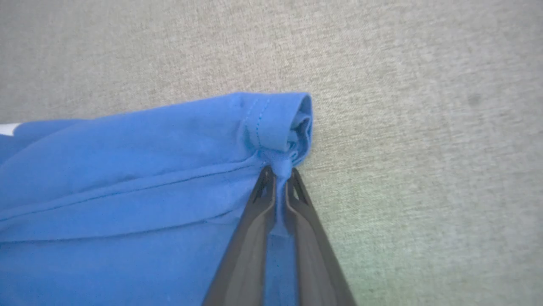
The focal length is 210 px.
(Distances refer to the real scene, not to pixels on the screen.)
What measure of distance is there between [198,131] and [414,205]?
0.104 meters

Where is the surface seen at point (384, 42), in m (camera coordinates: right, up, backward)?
(0.054, 0.052, -0.098)

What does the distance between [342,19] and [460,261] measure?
0.404 ft

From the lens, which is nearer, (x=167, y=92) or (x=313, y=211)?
(x=313, y=211)

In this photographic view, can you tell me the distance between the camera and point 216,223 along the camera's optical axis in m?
0.102

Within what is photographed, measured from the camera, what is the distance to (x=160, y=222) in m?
0.104

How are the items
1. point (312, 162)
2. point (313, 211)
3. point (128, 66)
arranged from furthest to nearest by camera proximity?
1. point (128, 66)
2. point (312, 162)
3. point (313, 211)

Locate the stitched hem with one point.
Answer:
(258, 123)

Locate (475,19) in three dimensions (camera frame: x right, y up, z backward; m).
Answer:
(0.097, 0.063, -0.093)

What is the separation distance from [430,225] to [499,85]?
0.230 ft

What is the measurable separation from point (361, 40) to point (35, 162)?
18.6 cm

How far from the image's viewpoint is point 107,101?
12.0 centimetres

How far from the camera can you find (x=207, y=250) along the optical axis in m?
0.101

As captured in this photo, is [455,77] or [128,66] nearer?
[455,77]

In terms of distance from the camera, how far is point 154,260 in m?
0.103

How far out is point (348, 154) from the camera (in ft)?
0.315

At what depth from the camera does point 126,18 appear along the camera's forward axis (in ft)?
0.413

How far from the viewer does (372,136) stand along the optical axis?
95 mm
